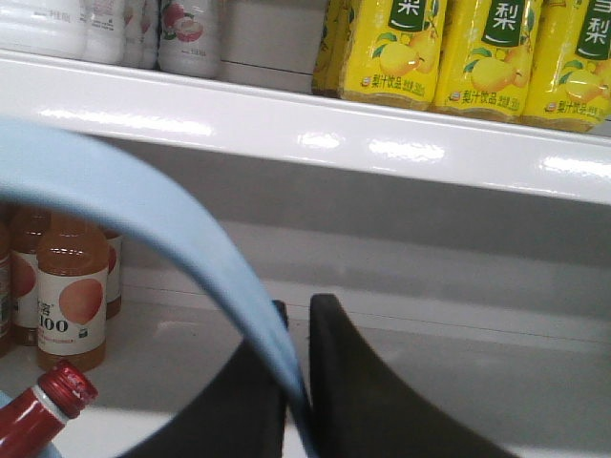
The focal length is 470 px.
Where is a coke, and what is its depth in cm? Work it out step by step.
Location: (42, 410)
Opposite edges: (23, 392), (57, 434)
Span in pixels = sqrt((57 - 23)^2 + (434 - 392)^2) = 54 px
Actual span: about 3.0 cm
Distance from the camera = focal length * actual span / span in pixels = 470 * 3.0 / 54 = 26.1 cm
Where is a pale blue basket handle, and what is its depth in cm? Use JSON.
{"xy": [161, 239], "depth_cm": 7.4}
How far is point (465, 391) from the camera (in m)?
0.536
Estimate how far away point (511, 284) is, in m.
0.637
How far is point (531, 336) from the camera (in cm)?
65.7
